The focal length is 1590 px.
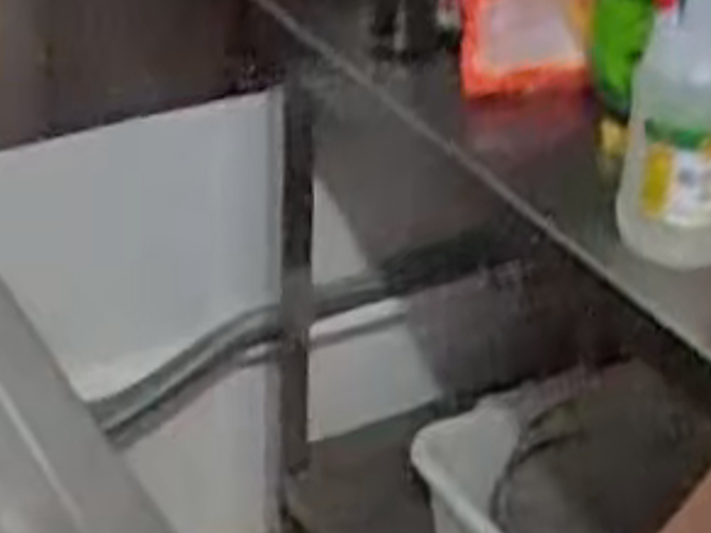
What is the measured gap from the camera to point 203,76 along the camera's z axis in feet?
5.586

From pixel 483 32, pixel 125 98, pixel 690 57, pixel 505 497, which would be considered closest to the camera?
pixel 690 57

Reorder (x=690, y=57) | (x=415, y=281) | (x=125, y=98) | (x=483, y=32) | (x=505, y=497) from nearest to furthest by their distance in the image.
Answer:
1. (x=690, y=57)
2. (x=483, y=32)
3. (x=125, y=98)
4. (x=505, y=497)
5. (x=415, y=281)

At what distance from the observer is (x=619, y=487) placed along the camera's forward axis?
5.962ft

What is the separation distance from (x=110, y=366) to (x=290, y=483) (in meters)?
0.394

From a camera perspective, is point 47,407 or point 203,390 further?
point 203,390

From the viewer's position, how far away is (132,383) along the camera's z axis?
180.8cm

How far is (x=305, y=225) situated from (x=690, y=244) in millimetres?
770

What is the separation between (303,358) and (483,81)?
0.624 m

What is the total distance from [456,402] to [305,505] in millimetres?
249

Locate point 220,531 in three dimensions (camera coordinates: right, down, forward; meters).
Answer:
(-0.173, 0.339, 2.048)

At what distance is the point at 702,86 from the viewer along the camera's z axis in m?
1.107

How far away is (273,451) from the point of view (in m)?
2.017

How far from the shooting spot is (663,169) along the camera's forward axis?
1143 millimetres

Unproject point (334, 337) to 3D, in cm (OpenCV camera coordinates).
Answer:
(-2.6, 8.8, 199.3)

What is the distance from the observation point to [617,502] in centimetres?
181.6

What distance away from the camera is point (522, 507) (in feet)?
5.875

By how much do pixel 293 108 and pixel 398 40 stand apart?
0.261 meters

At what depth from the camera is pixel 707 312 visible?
4.000ft

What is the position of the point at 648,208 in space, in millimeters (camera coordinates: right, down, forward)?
(207, -42, 1151)

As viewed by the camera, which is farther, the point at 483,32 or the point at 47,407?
the point at 483,32

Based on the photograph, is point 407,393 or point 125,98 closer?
point 125,98

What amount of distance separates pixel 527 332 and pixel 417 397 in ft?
0.589
